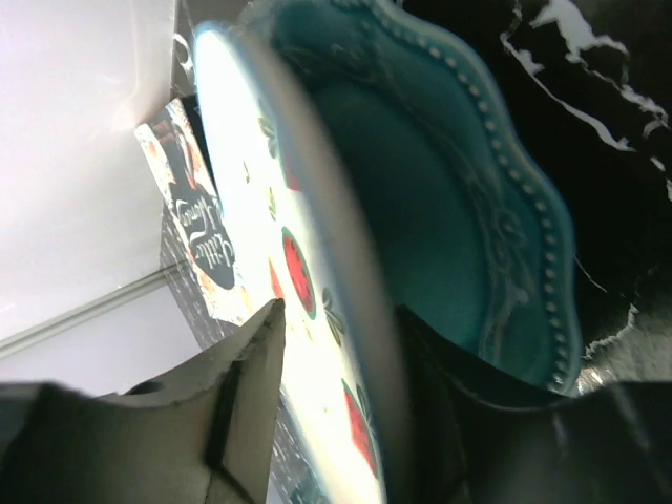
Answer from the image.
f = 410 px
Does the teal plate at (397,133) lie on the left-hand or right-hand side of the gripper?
right
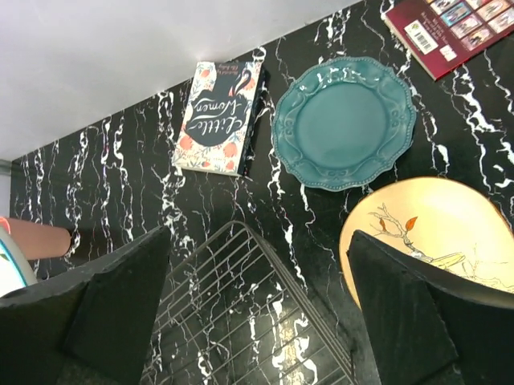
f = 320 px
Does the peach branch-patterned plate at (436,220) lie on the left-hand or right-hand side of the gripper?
right
